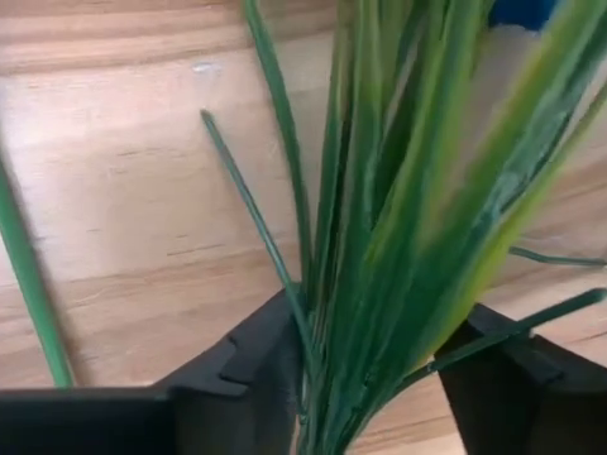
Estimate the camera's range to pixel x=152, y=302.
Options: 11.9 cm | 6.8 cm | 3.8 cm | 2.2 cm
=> 11.9 cm
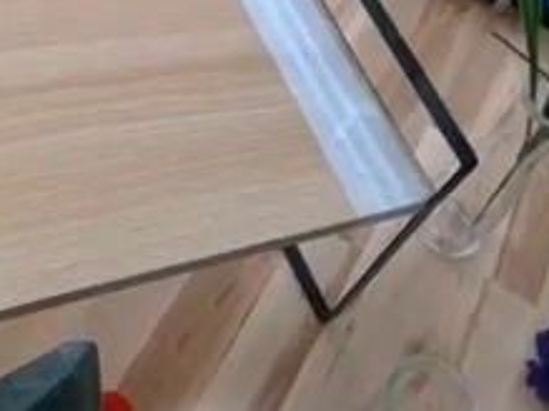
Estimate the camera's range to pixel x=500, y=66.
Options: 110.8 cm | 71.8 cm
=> 71.8 cm
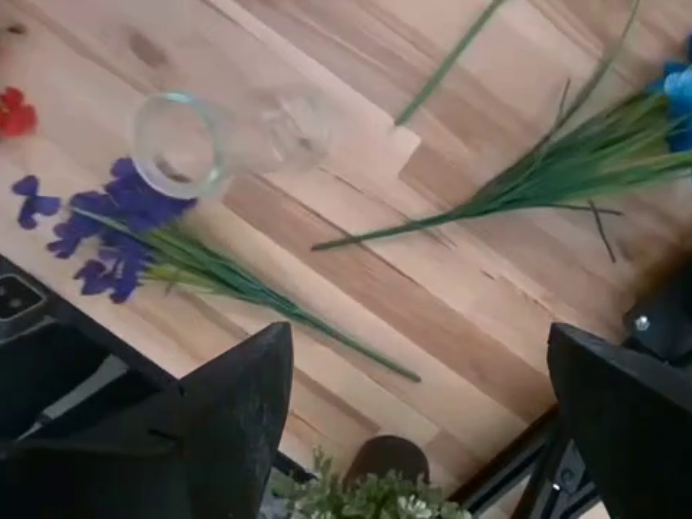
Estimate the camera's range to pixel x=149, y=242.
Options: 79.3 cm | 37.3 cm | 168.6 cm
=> 37.3 cm
